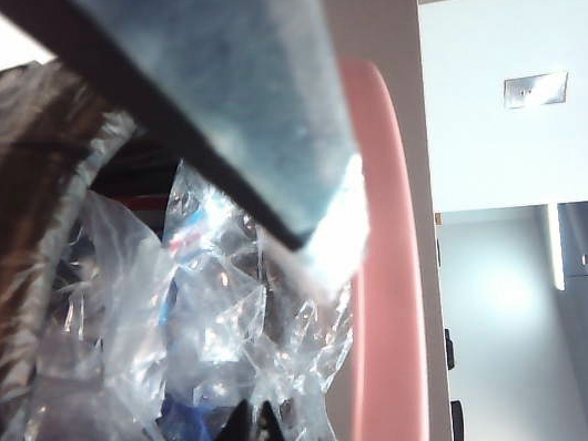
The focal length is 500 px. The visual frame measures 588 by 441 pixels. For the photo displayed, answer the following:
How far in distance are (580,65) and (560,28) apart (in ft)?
0.540

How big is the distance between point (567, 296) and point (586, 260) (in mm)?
402

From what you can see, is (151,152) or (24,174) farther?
(151,152)

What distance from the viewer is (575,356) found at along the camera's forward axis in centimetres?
507.5

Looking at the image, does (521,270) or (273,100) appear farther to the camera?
(521,270)

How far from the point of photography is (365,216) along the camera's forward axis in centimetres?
8.1

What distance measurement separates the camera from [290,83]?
0.220 ft

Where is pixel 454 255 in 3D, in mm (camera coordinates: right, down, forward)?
(1738, 379, 5463)

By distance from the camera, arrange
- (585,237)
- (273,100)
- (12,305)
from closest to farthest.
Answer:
(273,100) < (12,305) < (585,237)

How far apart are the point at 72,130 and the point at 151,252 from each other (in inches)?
1.82

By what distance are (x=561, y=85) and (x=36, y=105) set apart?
217.8cm

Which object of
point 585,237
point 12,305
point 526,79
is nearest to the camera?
point 12,305

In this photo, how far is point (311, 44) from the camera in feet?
0.228

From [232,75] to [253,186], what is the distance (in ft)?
0.045

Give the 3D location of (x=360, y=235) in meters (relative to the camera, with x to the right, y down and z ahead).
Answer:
(0.011, 0.002, 0.080)

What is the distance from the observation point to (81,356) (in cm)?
12.9

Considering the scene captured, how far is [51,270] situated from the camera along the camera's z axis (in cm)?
10.6

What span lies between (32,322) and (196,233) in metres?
0.090

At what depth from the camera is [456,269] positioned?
17.841 ft

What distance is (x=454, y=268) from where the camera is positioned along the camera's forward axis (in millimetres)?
5447

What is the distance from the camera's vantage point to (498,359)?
17.174 ft

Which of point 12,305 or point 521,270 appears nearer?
point 12,305

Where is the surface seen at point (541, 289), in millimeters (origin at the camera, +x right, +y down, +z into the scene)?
(2544, 711, 5184)
